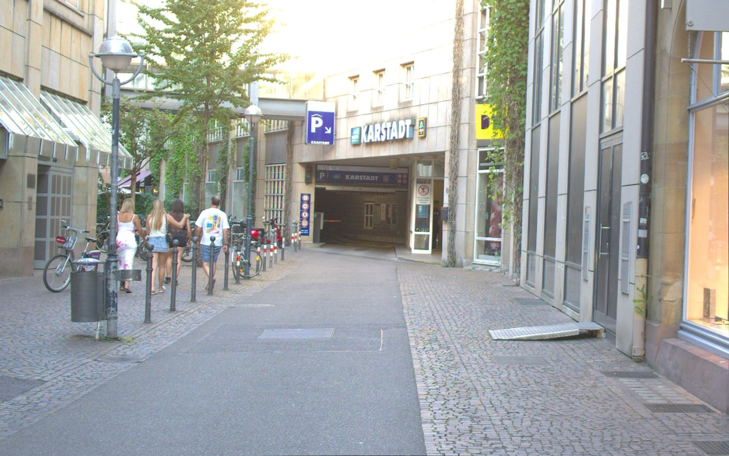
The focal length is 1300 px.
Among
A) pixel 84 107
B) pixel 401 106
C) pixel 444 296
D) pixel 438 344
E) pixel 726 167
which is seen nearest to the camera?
pixel 726 167

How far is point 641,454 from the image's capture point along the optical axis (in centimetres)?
819

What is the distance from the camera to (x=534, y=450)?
27.3ft

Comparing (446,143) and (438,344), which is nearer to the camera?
(438,344)

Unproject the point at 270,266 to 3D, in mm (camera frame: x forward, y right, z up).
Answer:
(31681, -2243, -1039)

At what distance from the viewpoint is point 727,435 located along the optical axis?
29.3 feet

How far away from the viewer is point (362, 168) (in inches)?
1983

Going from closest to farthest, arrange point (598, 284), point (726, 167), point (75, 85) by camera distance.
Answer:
point (726, 167) < point (598, 284) < point (75, 85)

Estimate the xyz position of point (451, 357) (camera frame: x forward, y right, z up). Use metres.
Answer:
(13.51, 0.93, -1.38)

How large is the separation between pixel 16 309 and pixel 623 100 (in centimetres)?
903

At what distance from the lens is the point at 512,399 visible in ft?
34.2

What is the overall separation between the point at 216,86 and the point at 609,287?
19969 millimetres

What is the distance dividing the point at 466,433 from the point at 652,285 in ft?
15.8

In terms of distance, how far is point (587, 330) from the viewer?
1517 centimetres

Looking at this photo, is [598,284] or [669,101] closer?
[669,101]

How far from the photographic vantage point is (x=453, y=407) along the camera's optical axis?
32.8ft

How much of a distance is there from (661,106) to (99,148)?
15.8 m

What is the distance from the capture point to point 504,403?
1027 centimetres

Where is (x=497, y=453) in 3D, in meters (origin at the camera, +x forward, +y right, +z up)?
(8.19, 0.85, -1.44)

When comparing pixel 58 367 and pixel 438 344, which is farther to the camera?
pixel 438 344

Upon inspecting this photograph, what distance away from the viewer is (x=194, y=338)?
1578 cm

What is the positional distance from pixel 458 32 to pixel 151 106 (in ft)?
34.9

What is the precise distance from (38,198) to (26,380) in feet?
48.6
